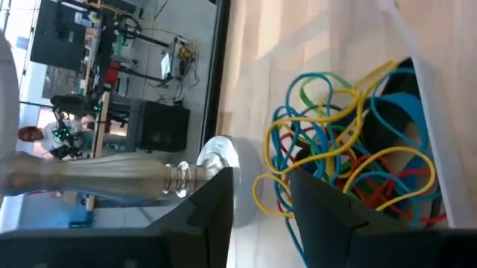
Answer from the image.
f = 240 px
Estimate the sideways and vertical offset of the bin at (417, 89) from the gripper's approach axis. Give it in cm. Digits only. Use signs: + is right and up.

+10.0, +3.2

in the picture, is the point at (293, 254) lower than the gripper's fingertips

yes

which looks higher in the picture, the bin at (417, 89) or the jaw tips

the bin at (417, 89)

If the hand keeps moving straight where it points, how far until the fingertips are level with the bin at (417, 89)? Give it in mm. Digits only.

54

